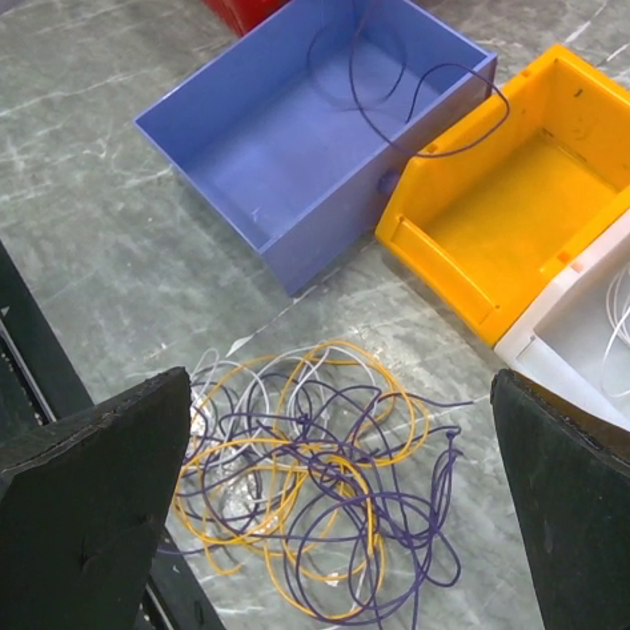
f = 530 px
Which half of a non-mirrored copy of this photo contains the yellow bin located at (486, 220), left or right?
Right
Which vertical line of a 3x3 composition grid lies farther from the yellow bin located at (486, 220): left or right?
Left
